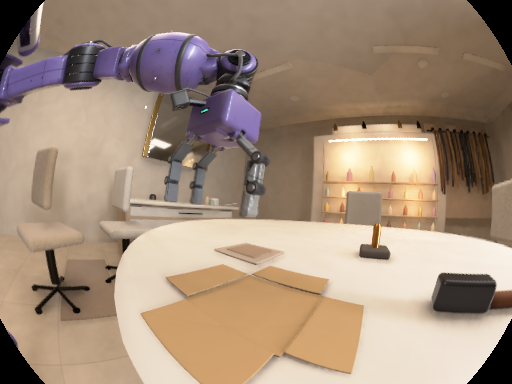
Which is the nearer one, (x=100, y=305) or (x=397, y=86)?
(x=100, y=305)

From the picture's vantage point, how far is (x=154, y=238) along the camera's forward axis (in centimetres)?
41.5

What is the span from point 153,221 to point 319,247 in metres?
2.123

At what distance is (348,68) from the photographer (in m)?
1.931

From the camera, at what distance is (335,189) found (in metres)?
3.201

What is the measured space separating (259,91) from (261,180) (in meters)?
3.409

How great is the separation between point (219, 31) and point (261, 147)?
11.262 ft

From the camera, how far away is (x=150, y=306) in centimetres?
13.4

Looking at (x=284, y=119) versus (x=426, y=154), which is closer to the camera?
(x=426, y=154)

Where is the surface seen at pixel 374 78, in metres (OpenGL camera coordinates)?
(1.976, 1.893, -1.939)

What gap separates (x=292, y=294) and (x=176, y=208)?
2.369 meters

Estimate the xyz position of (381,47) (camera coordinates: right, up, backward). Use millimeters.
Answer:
(1696, 1953, -1275)

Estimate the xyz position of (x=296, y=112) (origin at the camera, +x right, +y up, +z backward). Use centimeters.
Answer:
(94.6, 185.7, -364.9)

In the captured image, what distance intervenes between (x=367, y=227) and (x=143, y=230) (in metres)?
1.975

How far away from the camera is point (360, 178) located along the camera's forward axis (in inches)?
114.83

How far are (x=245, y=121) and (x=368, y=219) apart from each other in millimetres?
2209

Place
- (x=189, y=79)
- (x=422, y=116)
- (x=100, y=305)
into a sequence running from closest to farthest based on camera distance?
(x=189, y=79) → (x=100, y=305) → (x=422, y=116)

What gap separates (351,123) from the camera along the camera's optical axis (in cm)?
336.5

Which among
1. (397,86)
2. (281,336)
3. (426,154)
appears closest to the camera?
(281,336)

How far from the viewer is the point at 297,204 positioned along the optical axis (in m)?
4.003

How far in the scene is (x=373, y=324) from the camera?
116 millimetres

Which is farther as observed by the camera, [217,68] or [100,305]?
[100,305]

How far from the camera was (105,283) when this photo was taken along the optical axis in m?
1.015
